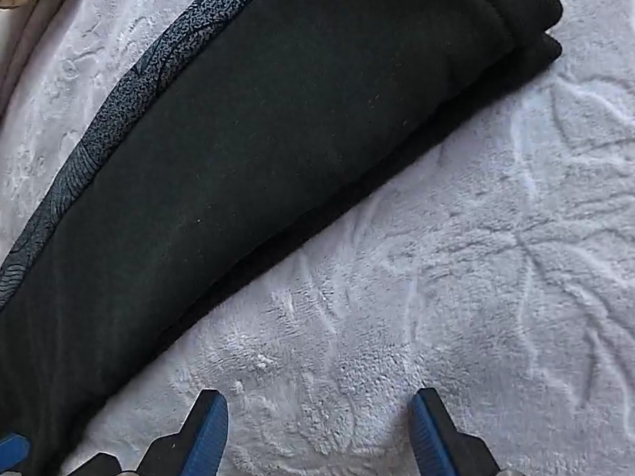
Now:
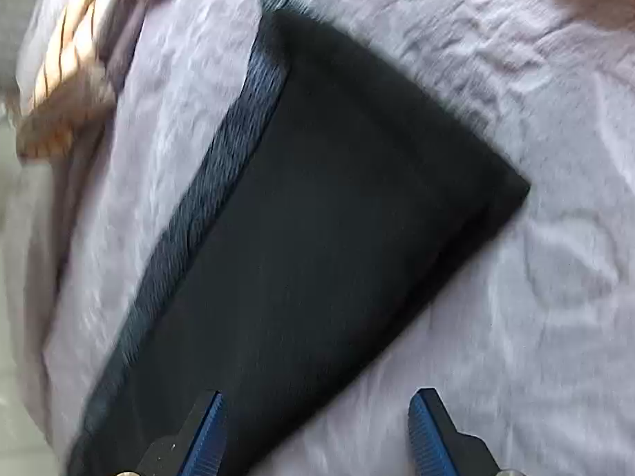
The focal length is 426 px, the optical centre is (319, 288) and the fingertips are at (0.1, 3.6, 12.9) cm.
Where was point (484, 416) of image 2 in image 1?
[499, 242]
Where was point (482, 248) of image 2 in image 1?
[503, 98]
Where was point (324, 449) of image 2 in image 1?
[292, 295]
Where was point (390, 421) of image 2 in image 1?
[379, 259]
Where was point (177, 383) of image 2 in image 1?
[113, 236]
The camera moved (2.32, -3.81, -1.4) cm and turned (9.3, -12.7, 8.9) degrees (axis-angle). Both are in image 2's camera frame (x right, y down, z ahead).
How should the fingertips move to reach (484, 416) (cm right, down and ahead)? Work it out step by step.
In image 1: (499, 242)
Lens distortion: noticeable, but triangulation still works here
Without the rotation = (499, 242) rotated by (-9.3, 12.7, -8.9) degrees = (616, 271)
Shift in y = 271 - 416 = -145 px
Pixels from centre = 271 - 288 = -17 px
Depth = (focal length * move down - pixels from centre * move ahead) / shift = (426 * (-3.81) - (-17) * (-1.4)) / (-145) = (-1623.06 - 23.8) / (-145) = -1646.86 / (-145) = 11.4 cm
Right of the camera ~ 4.8 cm
Down from the camera ~ 3.7 cm
From the fingertips = (right, down, depth) - fingertips = (4.8, 3.7, 11.4) - (0.1, 3.6, 12.9) = (4.7, 0.1, -1.5) cm
Between the fingers? maybe
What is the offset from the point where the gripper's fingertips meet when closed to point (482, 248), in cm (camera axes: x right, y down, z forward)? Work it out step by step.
In image 1: (503, 98)
Lens distortion: too large to triangulate
Depth ~ 11.5 cm
Right of the camera ~ 4.7 cm
Down from the camera ~ -1.1 cm
From the fingertips = (right, down, depth) - fingertips = (4.7, -1.1, 11.5) - (0.1, 3.6, 12.9) = (4.6, -4.7, -1.4) cm
Between the fingers? no
